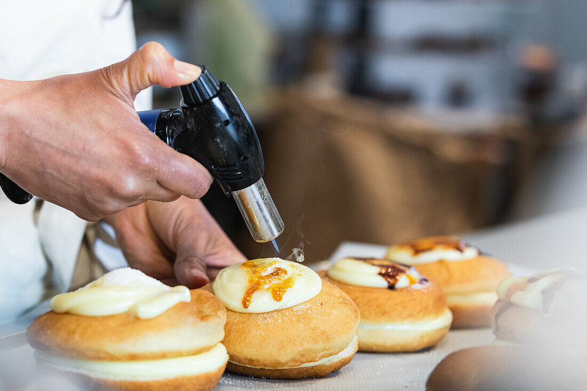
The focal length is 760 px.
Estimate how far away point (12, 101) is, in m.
0.353
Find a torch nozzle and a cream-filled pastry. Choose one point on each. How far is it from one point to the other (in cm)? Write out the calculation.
Torch nozzle: pixel (259, 212), depth ≈ 38.8 cm
Cream-filled pastry: pixel (285, 320), depth ≈ 39.1 cm
Offset in the image plane ≈ 5.7 cm
Depth offset = 39.1 - 38.8 = 0.3 cm
Distance = √(offset in the image plane² + depth offset²) = √(5.7² + 0.3²) = 5.7 cm
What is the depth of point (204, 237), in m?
0.490
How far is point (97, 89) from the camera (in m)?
0.356
